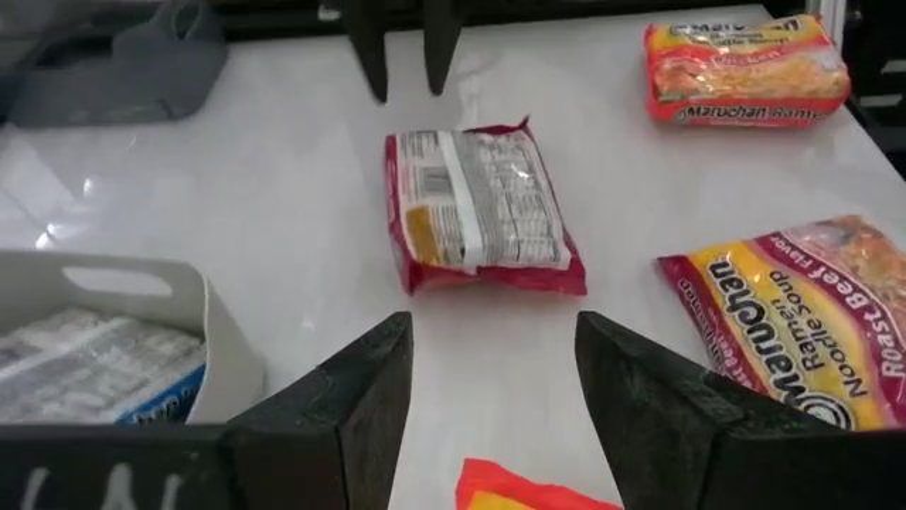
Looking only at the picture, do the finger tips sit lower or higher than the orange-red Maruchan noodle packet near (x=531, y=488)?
Higher
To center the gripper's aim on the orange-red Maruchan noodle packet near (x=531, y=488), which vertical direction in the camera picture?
Down
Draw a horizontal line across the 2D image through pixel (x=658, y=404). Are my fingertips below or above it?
Above
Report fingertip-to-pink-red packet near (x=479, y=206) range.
6.5 inches
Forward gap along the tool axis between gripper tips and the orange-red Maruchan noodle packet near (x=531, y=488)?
2.1 inches
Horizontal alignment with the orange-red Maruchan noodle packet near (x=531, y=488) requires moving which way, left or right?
Right
